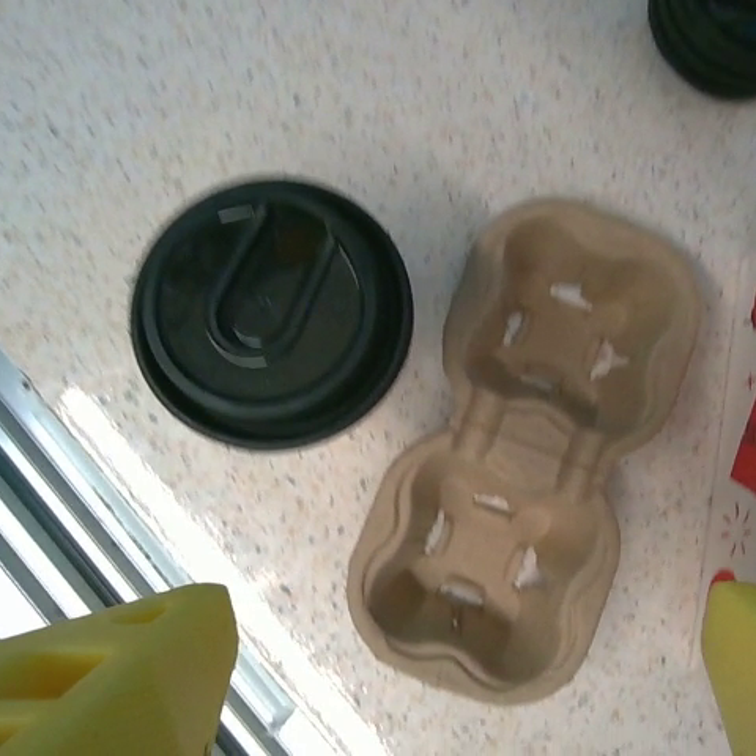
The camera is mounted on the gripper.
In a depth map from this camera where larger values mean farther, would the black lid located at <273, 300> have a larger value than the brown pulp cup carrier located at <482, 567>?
no
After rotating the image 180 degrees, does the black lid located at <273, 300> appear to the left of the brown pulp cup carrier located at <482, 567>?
no
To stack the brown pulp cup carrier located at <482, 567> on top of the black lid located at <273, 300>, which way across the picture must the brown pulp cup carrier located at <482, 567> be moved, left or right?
left
